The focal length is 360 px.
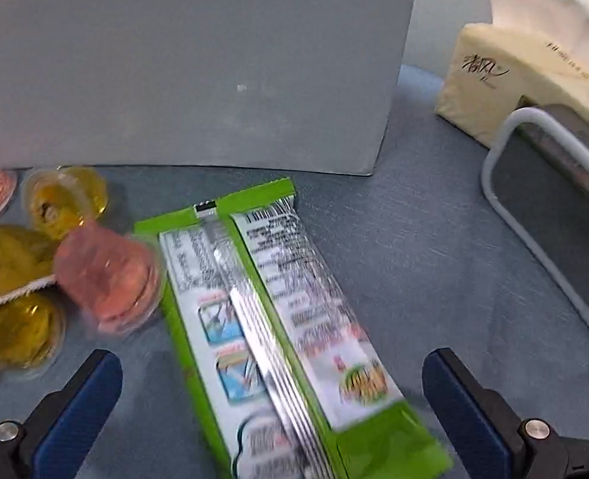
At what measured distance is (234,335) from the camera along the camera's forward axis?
0.400 ft

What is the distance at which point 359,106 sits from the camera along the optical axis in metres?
0.162

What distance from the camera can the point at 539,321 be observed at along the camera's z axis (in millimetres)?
149

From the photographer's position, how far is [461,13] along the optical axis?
0.308 meters

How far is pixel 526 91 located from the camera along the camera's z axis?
7.02 inches

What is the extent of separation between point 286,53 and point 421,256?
0.367 ft

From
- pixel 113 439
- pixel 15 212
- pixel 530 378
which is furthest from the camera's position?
pixel 15 212

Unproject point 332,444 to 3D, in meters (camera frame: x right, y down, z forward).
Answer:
(0.013, 0.064, 0.102)

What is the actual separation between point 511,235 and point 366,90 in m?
0.115

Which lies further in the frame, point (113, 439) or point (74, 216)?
point (74, 216)

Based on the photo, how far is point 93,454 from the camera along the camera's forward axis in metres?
0.103

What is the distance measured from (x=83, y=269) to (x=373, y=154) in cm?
14.8

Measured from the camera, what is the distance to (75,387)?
0.254 feet

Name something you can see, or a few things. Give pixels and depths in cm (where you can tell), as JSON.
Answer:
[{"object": "grey-framed holder", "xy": [583, 242]}, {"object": "tissue pack", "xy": [536, 83], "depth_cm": 17.0}, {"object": "open grey box", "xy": [169, 71], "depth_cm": 14.7}, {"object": "long green snack packet", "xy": [293, 361], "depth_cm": 11.7}]

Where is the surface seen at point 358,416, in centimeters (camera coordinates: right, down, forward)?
(2.2, 5.7, 10.8)

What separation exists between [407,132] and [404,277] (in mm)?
114

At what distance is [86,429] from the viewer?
0.075 m

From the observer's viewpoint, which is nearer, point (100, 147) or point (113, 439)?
point (113, 439)
